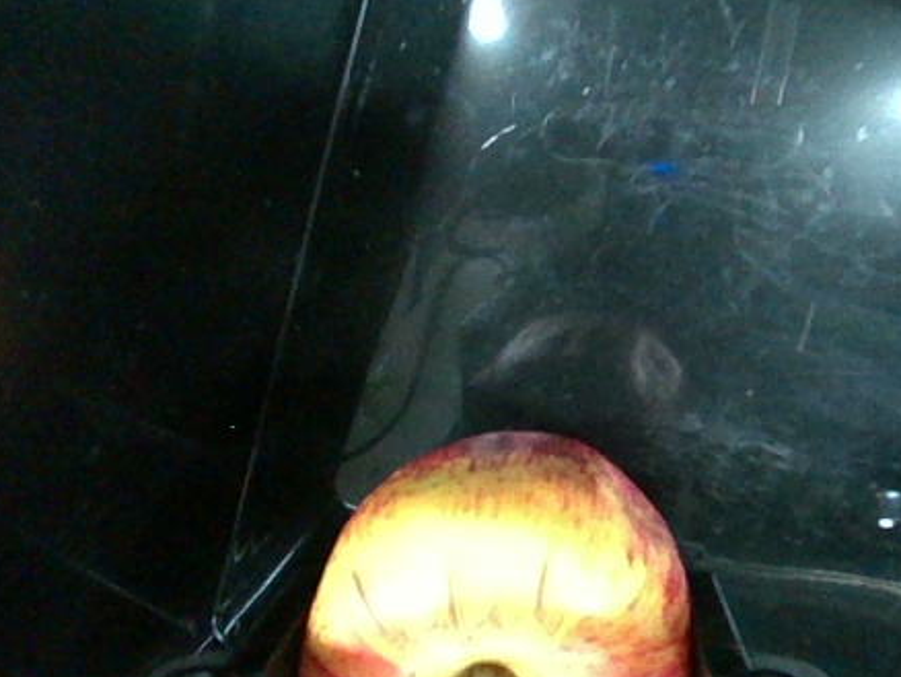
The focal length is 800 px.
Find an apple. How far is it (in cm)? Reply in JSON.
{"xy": [494, 661], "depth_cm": 12.4}
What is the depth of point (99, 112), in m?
0.115
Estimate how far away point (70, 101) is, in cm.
10.9
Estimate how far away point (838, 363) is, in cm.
17.6
